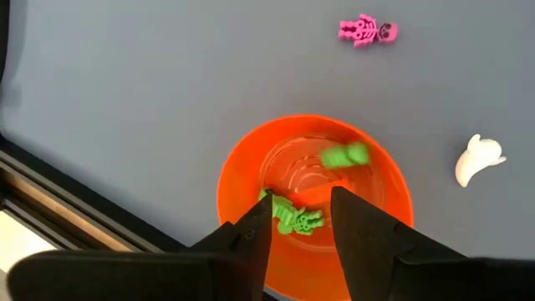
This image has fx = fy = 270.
After rotating the frame by 180°, which direction from the green trinket, right or left, would you look to find the white ghost?
Answer:
left
If the arm swaps the places of the green trinket and the white ghost, which way does the green trinket travel in the image, right or left?
Answer:
right
Suppose I mirror this picture across its vertical axis. Would the pink skeleton then appear on the left or right?
Answer:
left
Suppose the pink skeleton is slid to the right in the camera's view while the gripper stays still. Relative to the gripper, is the pink skeleton moving toward it or away from it?
Answer:
away from it
If the photo were flipped upside down, which of the pink skeleton or the white ghost would end up nearer the bottom edge?
Answer:
the pink skeleton
